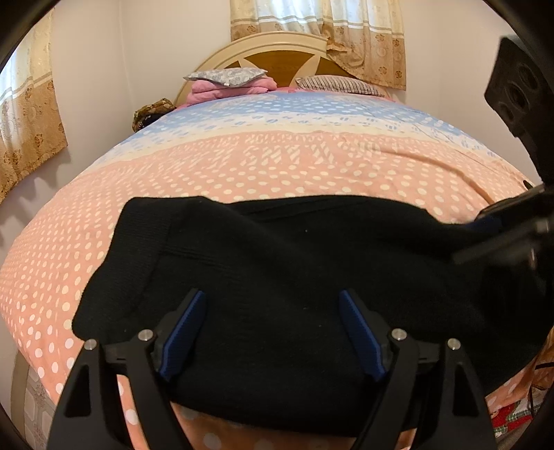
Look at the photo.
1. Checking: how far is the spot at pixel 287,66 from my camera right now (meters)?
1.364 meters or so.
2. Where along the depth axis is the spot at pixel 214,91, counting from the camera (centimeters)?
It's 110.1 centimeters away.
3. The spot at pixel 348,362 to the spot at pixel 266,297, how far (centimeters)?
Roughly 5.3 centimeters in a straight line.
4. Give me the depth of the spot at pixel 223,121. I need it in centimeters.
It's 49.9 centimeters away.
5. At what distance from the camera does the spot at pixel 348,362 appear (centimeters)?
Roughly 7.7 centimeters from the viewpoint.
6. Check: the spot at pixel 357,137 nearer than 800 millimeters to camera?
yes
